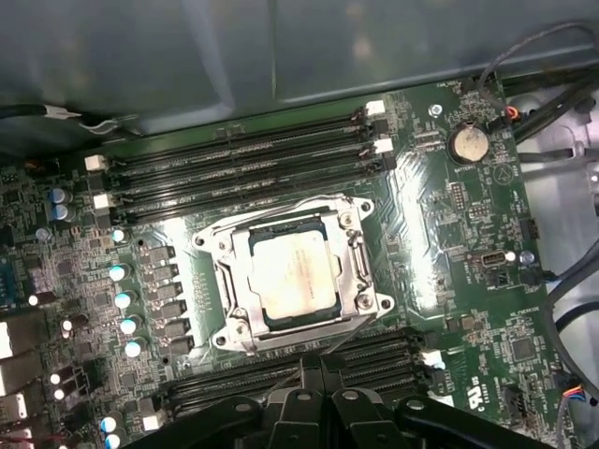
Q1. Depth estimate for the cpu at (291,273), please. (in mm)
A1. I'd estimate 199 mm.

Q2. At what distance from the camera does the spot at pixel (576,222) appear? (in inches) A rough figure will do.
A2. It's roughly 9 in from the lens.

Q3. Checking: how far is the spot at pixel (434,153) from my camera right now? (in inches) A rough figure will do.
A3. 8 in, roughly.

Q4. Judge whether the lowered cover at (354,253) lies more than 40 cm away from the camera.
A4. No

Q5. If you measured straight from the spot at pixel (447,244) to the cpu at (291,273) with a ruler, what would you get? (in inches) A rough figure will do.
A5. About 4 in apart.

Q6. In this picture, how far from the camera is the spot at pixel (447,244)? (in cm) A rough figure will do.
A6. It's roughly 21 cm from the lens.

